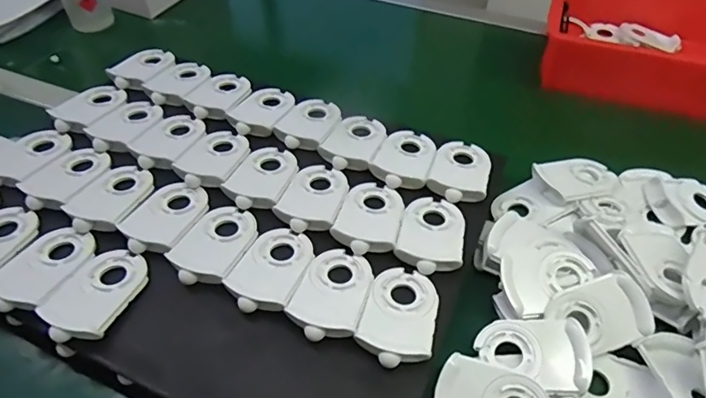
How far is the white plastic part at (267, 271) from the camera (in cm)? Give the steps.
Edge pixels: (303, 234), (241, 310)
Physical size: about 8.3 cm
Size in pixels = sqrt((303 - 241)^2 + (310 - 234)^2) = 98 px
Focal length: about 490 px
Depth = focal length * physical size / size in pixels = 490 * 8.3 / 98 = 41.5 cm
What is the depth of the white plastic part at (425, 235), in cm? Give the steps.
Edge pixels: (429, 196), (429, 274)
Physical size: about 7.0 cm
Size in pixels = 274 - 196 = 78 px
Depth = focal length * physical size / size in pixels = 490 * 7.0 / 78 = 44.0 cm
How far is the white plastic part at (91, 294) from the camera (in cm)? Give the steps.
Edge pixels: (59, 330), (141, 256)
Physical size: about 8.9 cm
Size in pixels = sqrt((141 - 59)^2 + (330 - 256)^2) = 110 px
Depth = focal length * physical size / size in pixels = 490 * 8.9 / 110 = 39.6 cm
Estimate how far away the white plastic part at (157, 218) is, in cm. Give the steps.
Edge pixels: (130, 251), (202, 187)
Physical size: about 8.7 cm
Size in pixels = sqrt((202 - 130)^2 + (251 - 187)^2) = 96 px
Depth = focal length * physical size / size in pixels = 490 * 8.7 / 96 = 44.4 cm
